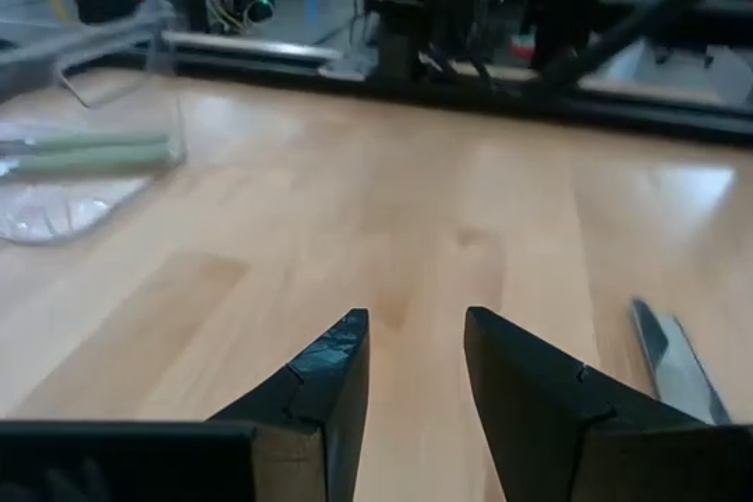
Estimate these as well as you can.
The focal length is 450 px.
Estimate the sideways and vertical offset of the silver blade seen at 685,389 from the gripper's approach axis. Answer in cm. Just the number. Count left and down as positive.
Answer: (-12.8, 6.9)
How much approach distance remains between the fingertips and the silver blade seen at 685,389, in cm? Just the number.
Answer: 7.1
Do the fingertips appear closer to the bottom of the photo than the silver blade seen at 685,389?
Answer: no
